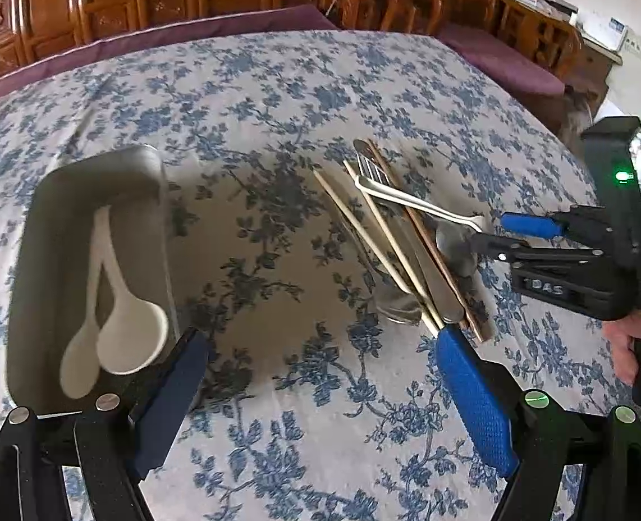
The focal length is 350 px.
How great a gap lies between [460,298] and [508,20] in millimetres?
1518

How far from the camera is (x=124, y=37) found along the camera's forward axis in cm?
81.3

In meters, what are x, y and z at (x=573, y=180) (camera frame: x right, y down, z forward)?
(0.351, -0.105, 0.376)

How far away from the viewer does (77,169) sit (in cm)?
23.7

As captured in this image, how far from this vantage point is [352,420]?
0.649ft

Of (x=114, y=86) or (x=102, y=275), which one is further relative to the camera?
(x=114, y=86)

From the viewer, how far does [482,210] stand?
1.038 feet

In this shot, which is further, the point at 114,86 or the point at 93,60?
the point at 93,60

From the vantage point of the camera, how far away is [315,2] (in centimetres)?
100.8

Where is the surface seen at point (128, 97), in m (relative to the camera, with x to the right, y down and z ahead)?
(-0.270, -0.222, 0.388)

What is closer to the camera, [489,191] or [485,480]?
[485,480]

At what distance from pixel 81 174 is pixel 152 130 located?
0.129 metres

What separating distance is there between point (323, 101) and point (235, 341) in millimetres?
316

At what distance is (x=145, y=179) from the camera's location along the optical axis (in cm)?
26.8

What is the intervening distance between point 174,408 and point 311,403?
13.0 centimetres

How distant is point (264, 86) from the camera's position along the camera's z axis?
0.415 metres

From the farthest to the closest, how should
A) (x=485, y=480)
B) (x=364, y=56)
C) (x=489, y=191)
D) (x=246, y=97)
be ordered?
(x=364, y=56), (x=246, y=97), (x=489, y=191), (x=485, y=480)

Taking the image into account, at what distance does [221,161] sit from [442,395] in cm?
28.2

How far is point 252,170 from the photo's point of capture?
316mm

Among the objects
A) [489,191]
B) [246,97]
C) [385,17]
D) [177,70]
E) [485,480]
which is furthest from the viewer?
[385,17]

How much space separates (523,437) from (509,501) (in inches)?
0.87

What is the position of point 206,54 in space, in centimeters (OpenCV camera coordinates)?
(-19.1, -34.0, 47.9)

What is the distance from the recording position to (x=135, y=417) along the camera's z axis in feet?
0.228
